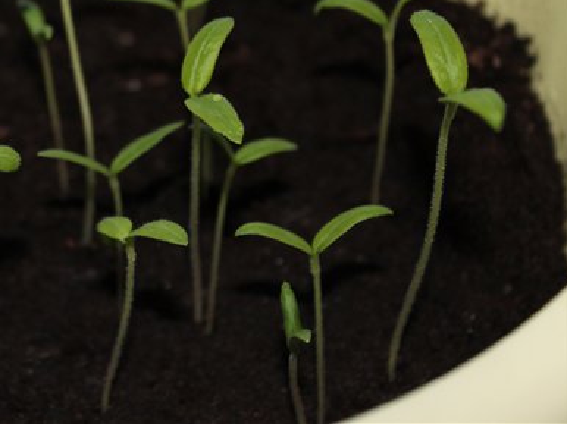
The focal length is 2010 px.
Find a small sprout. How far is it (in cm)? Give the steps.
Pixel: (454, 99)
Opposite edges: (395, 377), (457, 34)
Apparent span = sqrt((457 - 395)**2 + (377 - 34)**2) = 349 px
Actual span ~ 5.8 cm
Distance = focal length * actual span / apparent span = 2010 * 5.8 / 349 = 33.4 cm
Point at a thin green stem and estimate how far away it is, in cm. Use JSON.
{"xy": [80, 88], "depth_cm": 41.7}
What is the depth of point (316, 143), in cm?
45.3
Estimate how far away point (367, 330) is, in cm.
40.4
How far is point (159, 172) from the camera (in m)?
0.450
